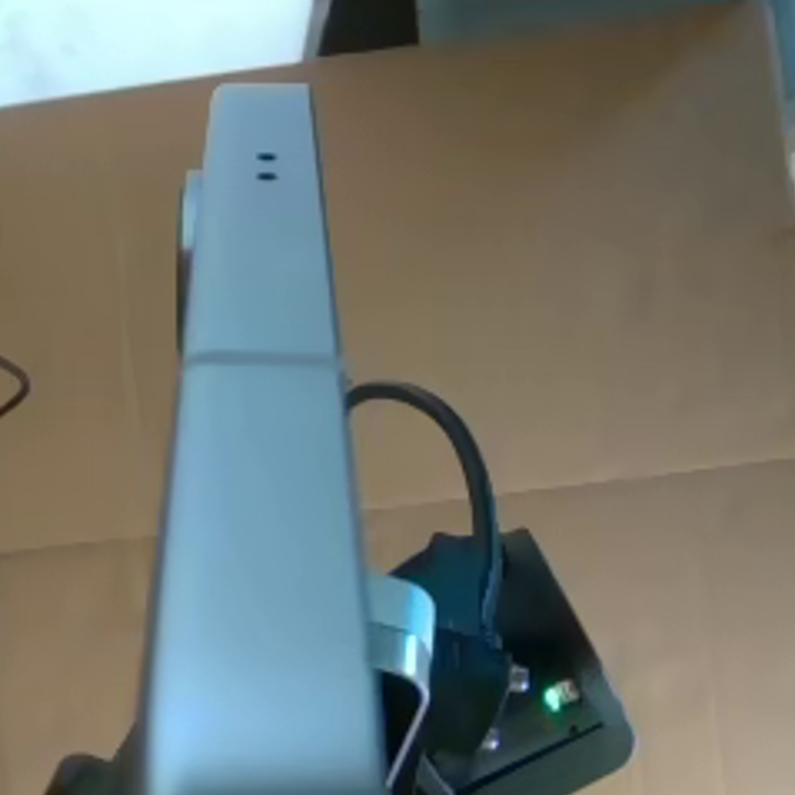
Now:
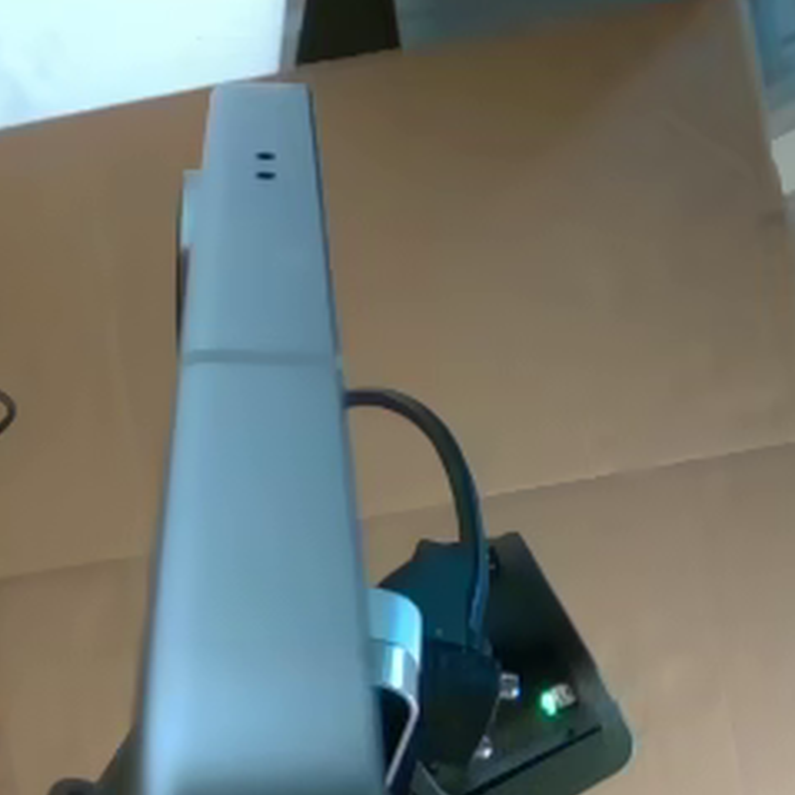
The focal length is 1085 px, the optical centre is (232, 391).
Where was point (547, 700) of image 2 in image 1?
[551, 695]
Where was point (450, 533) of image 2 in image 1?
[463, 527]
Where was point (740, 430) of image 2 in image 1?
[742, 443]
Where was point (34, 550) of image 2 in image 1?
[34, 526]
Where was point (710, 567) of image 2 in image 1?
[705, 577]
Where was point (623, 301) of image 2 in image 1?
[634, 308]
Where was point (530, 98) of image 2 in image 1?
[552, 100]
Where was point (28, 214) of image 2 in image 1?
[44, 191]
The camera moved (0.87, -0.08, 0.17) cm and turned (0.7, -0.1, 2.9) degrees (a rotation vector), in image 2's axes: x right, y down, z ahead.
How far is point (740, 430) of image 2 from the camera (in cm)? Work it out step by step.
Same point in image 1: (742, 443)
Lens distortion: small
With the camera's turn undone = (742, 443) rotated by (-0.7, 0.1, -2.9) degrees = (747, 430)
Parallax in x = 747 - 740 = 7 px, too small to triangulate
Depth ≈ 96.1 cm
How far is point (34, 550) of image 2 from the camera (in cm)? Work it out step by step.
Same point in image 1: (34, 526)
Lens distortion: small
With the camera's turn undone = (34, 526) rotated by (-0.7, 0.1, -2.9) degrees = (43, 549)
Parallax in x = 43 - 34 = 9 px, too small to triangulate
Depth ≈ 101.5 cm
